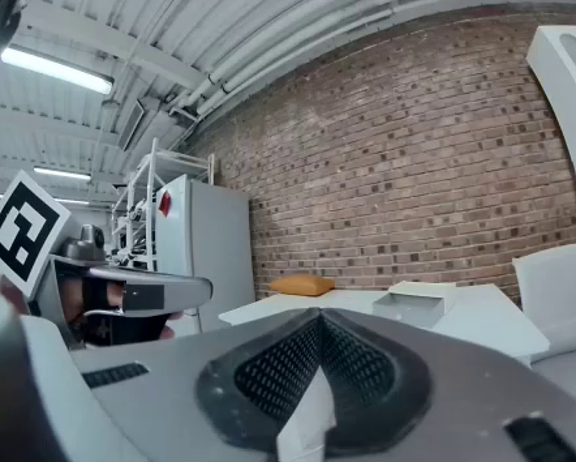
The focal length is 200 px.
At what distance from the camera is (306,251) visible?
4.335 ft

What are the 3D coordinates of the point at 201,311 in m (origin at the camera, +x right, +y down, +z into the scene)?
(-0.546, 0.499, 1.175)

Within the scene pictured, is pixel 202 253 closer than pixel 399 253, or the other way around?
pixel 399 253

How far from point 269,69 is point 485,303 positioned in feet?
6.733

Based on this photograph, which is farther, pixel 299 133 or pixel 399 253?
pixel 299 133

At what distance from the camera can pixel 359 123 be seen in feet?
3.528

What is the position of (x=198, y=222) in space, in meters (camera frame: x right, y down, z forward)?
(-0.566, -0.047, 1.219)

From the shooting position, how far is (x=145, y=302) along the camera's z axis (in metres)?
0.135

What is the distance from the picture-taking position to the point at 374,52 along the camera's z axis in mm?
972

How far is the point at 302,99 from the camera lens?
4.414 feet

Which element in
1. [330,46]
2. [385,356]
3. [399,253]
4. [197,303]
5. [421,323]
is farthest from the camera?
[330,46]

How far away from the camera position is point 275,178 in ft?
4.918

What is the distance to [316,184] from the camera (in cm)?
127.4

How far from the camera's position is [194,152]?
7.897ft

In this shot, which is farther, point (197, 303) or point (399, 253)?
point (399, 253)

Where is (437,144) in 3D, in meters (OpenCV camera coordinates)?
(0.783, -0.457, 0.800)

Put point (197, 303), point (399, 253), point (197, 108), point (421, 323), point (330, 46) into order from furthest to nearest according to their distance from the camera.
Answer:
point (197, 108) → point (330, 46) → point (399, 253) → point (421, 323) → point (197, 303)

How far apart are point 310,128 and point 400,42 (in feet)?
2.981

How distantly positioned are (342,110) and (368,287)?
3.796ft

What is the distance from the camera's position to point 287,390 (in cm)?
8.2

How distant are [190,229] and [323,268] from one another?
33.86 inches

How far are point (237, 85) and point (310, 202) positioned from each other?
1.340 meters

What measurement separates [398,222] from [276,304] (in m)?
0.786
